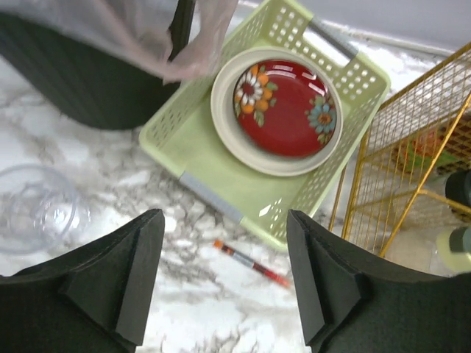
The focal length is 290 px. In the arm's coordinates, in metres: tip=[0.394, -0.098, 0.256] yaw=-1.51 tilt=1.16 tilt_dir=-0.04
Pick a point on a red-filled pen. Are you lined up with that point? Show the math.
Red-filled pen: at (239, 257)
Spot straight below the gripper: (190, 242)
Gap right in the picture ≈ 0.063 m
Gap up in the picture ≈ -0.018 m
Picture right, in the arm's axes = (cos(yaw), sin(yaw)) = (cos(-1.51), sin(-1.51)) = (0.061, -0.998)
Picture up, in the arm's axes = (-sin(yaw), cos(yaw)) = (0.998, 0.061)
Move = gap right · picture right + gap up · picture up = 0.063 · (0.061, -0.998) + (-0.018) · (0.998, 0.061) = (-0.014, -0.064) m
Target = tip + move = (0.394, -0.098) + (-0.014, -0.064) = (0.380, -0.162) m
Length of the move = √((-0.014)² + (-0.064)²) = 0.066 m
Lined up (within 0.02 m)? 0.066 ≥ 0.02, so no
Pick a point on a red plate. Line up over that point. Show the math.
Red plate: at (285, 109)
Spot straight below the gripper: (190, 242)
Gap right in the picture ≈ 0.130 m
Gap up in the picture ≈ 0.195 m
Picture right, in the arm's axes = (cos(yaw), sin(yaw)) = (cos(-1.51), sin(-1.51)) = (0.061, -0.998)
Picture up, in the arm's axes = (-sin(yaw), cos(yaw)) = (0.998, 0.061)
Move = gap right · picture right + gap up · picture up = 0.130 · (0.061, -0.998) + 0.195 · (0.998, 0.061) = (0.203, -0.118) m
Target = tip + move = (0.394, -0.098) + (0.203, -0.118) = (0.597, -0.216) m
Length of the move = √(0.203² + (-0.118)²) = 0.235 m
Lined up before the move (within 0.02 m)? 0.235 ≥ 0.02, so no
